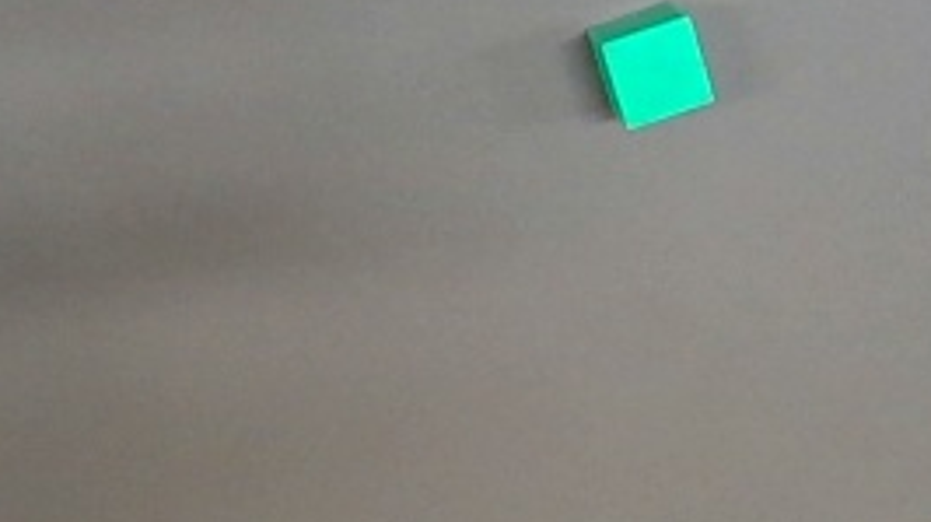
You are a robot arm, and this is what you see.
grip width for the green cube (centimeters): 4
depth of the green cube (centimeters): 51
